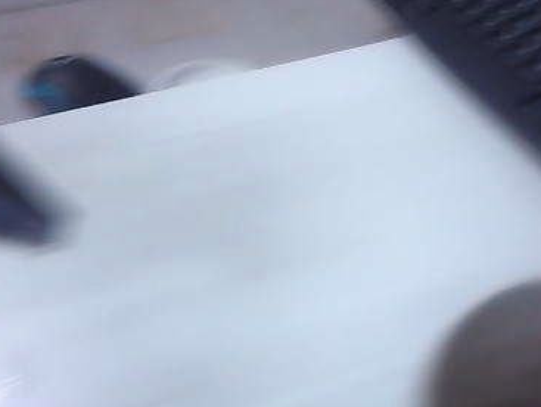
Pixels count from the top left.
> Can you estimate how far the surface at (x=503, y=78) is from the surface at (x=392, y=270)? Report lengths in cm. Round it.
Straight line: 14 cm.
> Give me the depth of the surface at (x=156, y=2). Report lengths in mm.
Close to 608 mm.
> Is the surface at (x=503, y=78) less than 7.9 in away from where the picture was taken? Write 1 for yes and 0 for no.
0
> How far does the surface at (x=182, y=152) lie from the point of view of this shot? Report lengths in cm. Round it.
About 39 cm from the camera.
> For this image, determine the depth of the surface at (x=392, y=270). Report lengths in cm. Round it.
The depth is 32 cm.
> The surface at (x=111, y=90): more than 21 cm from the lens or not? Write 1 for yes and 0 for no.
1
